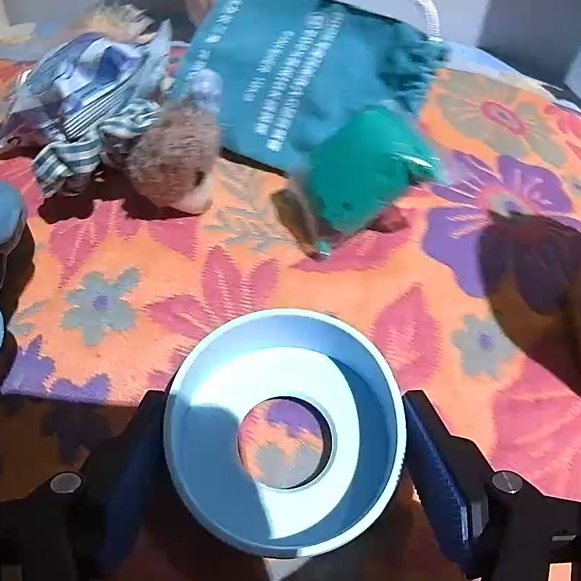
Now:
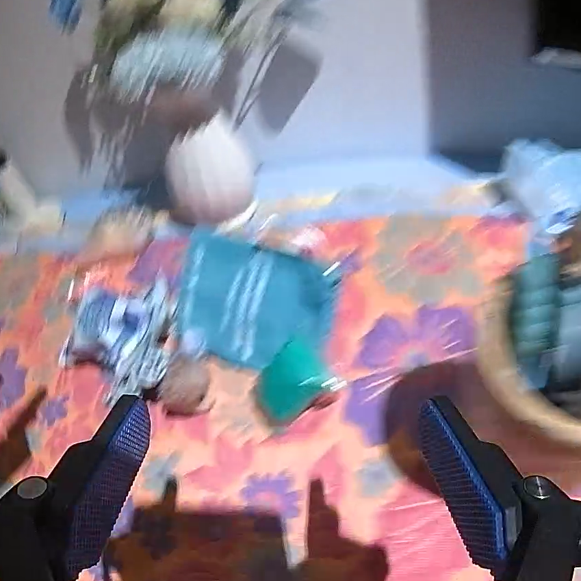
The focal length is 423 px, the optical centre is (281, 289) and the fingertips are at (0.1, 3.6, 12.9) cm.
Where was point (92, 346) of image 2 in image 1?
[37, 104]
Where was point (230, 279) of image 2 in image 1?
[274, 37]
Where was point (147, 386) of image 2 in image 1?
[116, 138]
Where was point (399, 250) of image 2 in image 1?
[468, 100]
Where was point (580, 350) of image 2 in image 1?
out of view
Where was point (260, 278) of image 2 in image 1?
[321, 38]
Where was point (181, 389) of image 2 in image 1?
[178, 141]
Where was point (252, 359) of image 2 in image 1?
[284, 151]
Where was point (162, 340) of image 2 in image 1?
[152, 97]
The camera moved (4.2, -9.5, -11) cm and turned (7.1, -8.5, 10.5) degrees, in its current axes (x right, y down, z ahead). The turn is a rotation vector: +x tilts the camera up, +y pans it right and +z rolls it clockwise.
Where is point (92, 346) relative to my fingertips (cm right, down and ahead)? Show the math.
Same point in image 1: (37, 104)
Lens distortion: too large to triangulate
Depth by eye ≈ 31.2 cm
Right of the camera ≈ -15.1 cm
Down from the camera ≈ 4.6 cm
Offset = (right, down, depth) - fingertips = (-15.1, 4.6, 31.2) - (0.1, 3.6, 12.9) = (-15.2, 1.0, 18.3) cm
Between the fingers? no
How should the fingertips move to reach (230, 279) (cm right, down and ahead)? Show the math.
Same point in image 1: (274, 37)
Lens distortion: too large to triangulate
Depth by eye ≈ 30.9 cm
Right of the camera = (x - centre x) * depth / focal length = (230 - 281) * 30.9 / 423 = -3.7 cm
Down from the camera = (y - centre y) * depth / focal length = (279 - 289) * 30.9 / 423 = -0.7 cm
Offset = (right, down, depth) - fingertips = (-3.7, -0.7, 30.9) - (0.1, 3.6, 12.9) = (-3.8, -4.3, 18.0) cm
Between the fingers? no
